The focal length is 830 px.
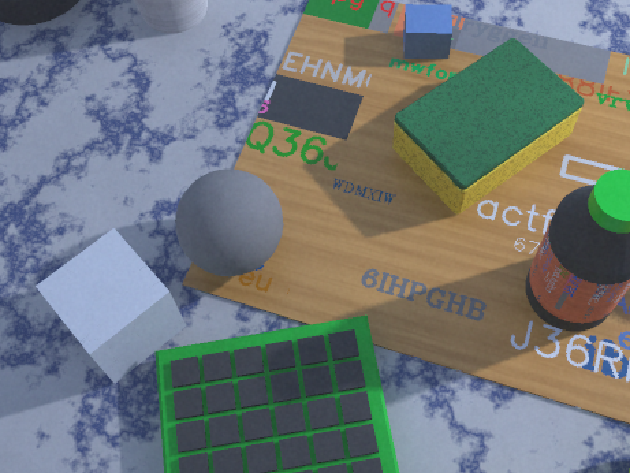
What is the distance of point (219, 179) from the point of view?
1.630 feet

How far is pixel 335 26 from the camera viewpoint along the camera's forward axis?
62.7 centimetres

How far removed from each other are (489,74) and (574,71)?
0.085m

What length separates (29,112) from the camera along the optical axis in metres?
0.606

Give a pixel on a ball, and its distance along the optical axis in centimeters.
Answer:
[228,222], 48.5 centimeters

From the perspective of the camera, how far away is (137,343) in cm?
49.5

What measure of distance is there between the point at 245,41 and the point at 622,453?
0.384m

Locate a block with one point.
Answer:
[427, 32]

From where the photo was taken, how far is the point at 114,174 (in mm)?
579

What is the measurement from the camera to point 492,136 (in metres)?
0.532

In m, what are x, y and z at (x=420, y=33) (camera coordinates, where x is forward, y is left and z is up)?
(0.586, -0.074, 0.144)

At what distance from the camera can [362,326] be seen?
50.5cm

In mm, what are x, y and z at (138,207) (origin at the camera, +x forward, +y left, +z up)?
(567, 120, 20)

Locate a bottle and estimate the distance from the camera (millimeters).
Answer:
(593, 250), 432 millimeters

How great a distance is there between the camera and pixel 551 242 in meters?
0.457
